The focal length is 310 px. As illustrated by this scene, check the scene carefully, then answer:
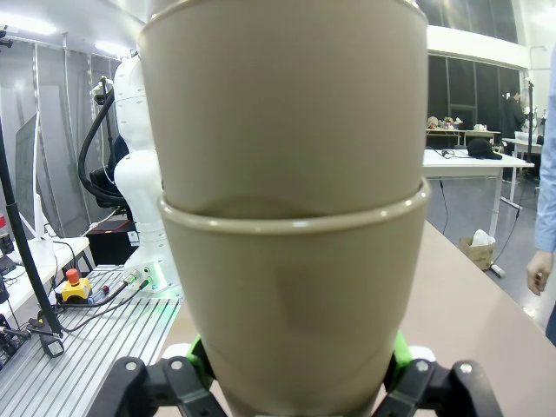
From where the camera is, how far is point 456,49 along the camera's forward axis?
185.23 inches

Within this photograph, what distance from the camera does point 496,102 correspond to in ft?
16.236

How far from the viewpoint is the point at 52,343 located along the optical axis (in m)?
0.568

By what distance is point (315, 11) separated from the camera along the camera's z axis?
0.147ft

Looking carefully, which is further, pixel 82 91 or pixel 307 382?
pixel 82 91

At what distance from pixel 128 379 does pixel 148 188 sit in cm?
71.9

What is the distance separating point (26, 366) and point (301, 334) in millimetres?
829

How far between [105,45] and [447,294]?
5.409 metres

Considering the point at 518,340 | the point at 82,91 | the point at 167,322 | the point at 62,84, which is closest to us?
the point at 518,340

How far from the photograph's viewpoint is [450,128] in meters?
5.326

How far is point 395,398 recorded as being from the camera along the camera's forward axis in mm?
74

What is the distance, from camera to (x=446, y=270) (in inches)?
22.60

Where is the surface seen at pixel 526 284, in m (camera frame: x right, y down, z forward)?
(1.978, 0.501, 1.865)

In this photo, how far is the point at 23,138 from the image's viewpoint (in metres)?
0.830

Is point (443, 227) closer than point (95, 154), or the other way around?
point (443, 227)

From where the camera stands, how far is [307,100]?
5.1 cm

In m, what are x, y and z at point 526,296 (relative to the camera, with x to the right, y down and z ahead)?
(1.863, 0.563, 1.740)

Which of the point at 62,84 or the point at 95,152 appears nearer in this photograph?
the point at 62,84

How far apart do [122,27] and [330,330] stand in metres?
5.017

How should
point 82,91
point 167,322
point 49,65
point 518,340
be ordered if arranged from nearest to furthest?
point 518,340 < point 167,322 < point 49,65 < point 82,91

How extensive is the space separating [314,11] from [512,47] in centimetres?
736.2

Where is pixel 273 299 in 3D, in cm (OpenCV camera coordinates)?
(-0.1, 1.7, 6.5)

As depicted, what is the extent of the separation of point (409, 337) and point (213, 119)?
46.1cm
